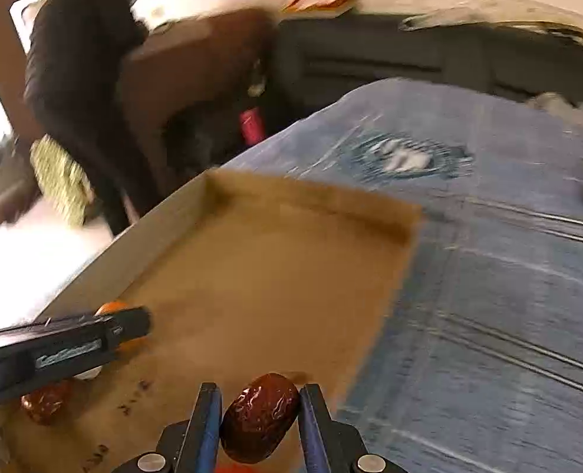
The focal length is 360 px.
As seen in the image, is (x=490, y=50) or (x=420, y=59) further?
(x=420, y=59)

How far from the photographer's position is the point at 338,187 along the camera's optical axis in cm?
28.5

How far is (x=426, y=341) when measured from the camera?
0.207 m

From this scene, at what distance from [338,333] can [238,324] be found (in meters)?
0.065

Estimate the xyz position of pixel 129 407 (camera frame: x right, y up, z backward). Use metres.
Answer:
(-0.098, -0.101, -0.185)

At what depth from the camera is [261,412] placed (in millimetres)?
102

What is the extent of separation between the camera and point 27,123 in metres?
2.423

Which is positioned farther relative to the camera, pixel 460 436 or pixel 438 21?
pixel 438 21

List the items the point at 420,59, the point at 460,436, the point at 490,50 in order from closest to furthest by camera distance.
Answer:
the point at 460,436
the point at 490,50
the point at 420,59

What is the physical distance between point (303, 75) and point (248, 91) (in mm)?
261

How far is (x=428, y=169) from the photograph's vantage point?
1.211ft

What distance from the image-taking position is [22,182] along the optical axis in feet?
8.283

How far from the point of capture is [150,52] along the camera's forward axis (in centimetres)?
125.7

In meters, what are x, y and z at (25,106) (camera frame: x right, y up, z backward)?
(-2.209, 1.252, -2.364)

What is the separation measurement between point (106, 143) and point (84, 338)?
1188mm

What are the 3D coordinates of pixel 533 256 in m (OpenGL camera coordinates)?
(0.195, -0.007, -0.246)

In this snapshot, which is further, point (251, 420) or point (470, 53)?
point (470, 53)

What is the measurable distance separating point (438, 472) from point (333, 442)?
10.9 cm

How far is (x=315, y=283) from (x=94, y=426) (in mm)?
177

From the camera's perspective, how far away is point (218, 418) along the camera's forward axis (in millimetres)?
99

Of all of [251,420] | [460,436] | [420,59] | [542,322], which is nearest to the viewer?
[251,420]

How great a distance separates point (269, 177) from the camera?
31.8 centimetres

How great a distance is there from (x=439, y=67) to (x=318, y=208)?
1.168 meters
